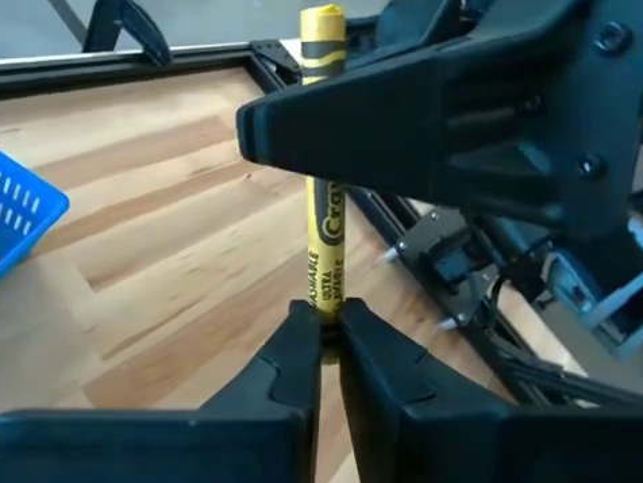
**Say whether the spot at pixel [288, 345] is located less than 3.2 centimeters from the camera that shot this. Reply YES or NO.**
NO

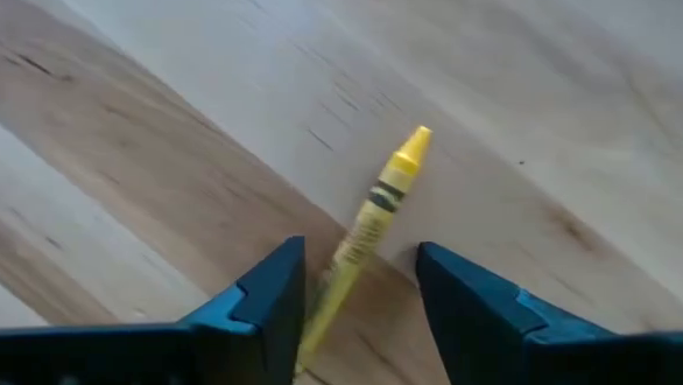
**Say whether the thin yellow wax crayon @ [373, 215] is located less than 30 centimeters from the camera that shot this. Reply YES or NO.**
YES

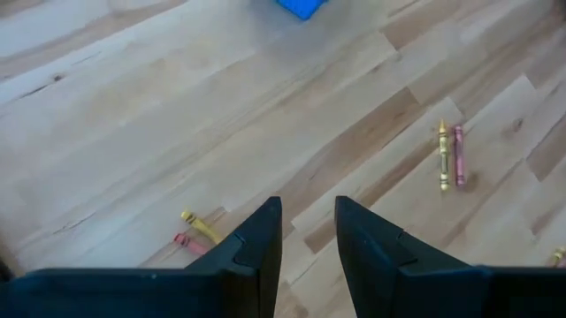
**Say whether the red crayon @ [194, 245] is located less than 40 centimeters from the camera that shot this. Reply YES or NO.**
YES

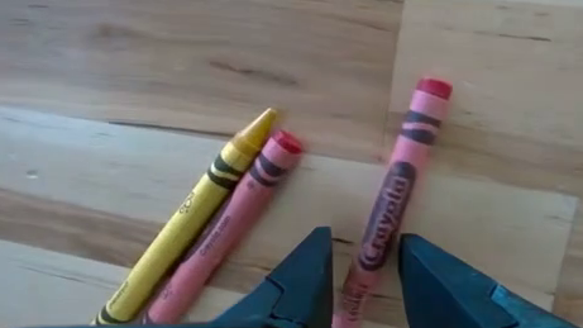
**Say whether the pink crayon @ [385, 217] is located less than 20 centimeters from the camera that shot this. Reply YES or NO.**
YES

